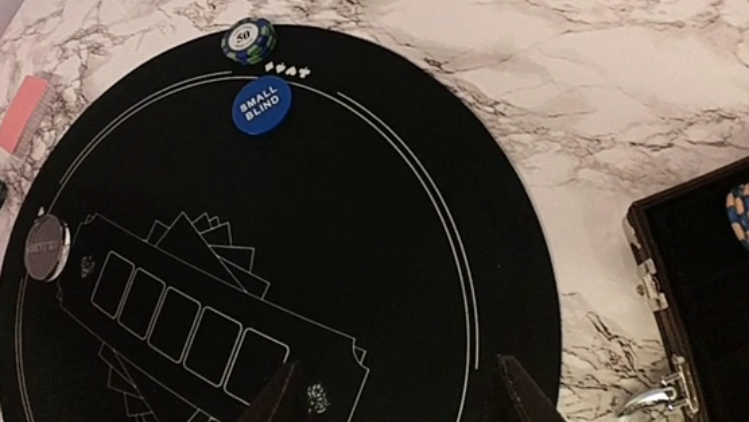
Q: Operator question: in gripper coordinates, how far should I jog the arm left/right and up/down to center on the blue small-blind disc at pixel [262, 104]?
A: Left: 95 millimetres, down: 28 millimetres
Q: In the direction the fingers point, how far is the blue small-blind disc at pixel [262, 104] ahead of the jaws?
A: ~250 millimetres
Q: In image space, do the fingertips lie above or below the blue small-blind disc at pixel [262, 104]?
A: Below
